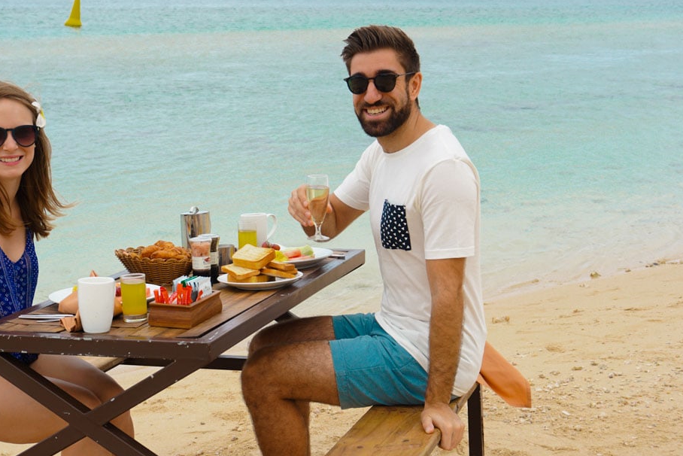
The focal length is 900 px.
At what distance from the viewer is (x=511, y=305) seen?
686 cm

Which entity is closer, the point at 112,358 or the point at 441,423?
the point at 441,423

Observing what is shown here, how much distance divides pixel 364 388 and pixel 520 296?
4504 mm

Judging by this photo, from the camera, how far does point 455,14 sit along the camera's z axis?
2124 inches

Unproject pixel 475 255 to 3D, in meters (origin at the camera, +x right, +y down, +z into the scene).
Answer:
(0.43, 0.09, 2.93)

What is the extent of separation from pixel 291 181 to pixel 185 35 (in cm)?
2739

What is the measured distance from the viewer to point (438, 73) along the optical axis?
25480 millimetres

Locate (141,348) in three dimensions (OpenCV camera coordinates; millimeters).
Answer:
(-553, 332, 2471)

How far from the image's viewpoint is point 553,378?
4.84 meters

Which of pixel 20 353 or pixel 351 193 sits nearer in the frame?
pixel 20 353

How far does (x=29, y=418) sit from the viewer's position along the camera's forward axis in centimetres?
285

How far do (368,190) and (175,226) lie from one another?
21.2ft

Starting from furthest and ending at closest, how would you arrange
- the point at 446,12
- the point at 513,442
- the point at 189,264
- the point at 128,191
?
the point at 446,12 → the point at 128,191 → the point at 513,442 → the point at 189,264

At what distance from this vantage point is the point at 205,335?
99.4 inches

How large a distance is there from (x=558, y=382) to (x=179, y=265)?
2426 millimetres

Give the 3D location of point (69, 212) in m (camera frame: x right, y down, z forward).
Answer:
(-3.23, -0.18, 10.57)

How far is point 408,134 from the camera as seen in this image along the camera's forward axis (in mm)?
3169

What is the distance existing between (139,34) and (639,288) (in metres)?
34.3

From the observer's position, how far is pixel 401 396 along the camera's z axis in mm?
2983

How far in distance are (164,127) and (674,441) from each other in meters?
13.4

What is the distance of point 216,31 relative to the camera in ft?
132

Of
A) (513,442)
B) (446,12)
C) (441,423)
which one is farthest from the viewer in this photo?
(446,12)

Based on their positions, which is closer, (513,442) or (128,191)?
(513,442)
